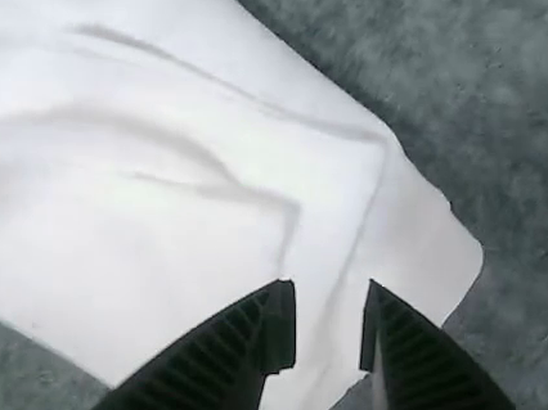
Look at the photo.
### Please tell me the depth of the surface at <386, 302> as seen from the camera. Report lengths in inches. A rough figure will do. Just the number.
5

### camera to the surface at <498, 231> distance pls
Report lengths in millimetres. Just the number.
189

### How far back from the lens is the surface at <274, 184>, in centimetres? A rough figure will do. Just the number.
18

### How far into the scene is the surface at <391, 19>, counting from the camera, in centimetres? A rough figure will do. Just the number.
17

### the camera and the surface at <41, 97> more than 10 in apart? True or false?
False.

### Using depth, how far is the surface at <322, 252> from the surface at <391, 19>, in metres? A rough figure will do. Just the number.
0.08

